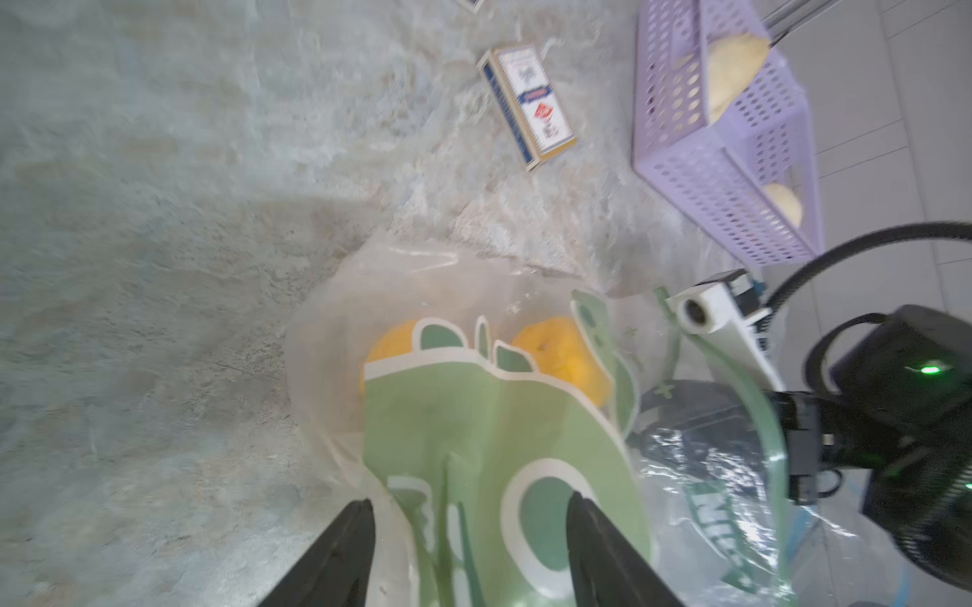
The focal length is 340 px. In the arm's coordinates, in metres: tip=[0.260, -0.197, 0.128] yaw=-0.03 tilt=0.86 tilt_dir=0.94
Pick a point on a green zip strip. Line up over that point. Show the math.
Green zip strip: at (730, 372)
Where the gripper would land: (363, 452)
Gap right in the image ≈ 0.219 m
Gap up in the image ≈ 0.042 m
Image right, in the arm's axes = (cos(yaw), sin(yaw)) = (cos(-0.03), sin(-0.03)) = (1.000, -0.030)
Image up, in the arm's axes = (-sin(yaw), cos(yaw)) = (0.030, 1.000)
Move = gap right × image right + gap up × image up = 0.219 × (1.000, -0.030) + 0.042 × (0.030, 1.000) = (0.220, 0.035) m
Target = tip + move = (0.260, -0.197) + (0.220, 0.035) = (0.480, -0.162) m
Distance to move = √(0.220² + 0.035²) = 0.223 m
Already lined up (within 0.02 m)? 0.223 ≥ 0.02, so no
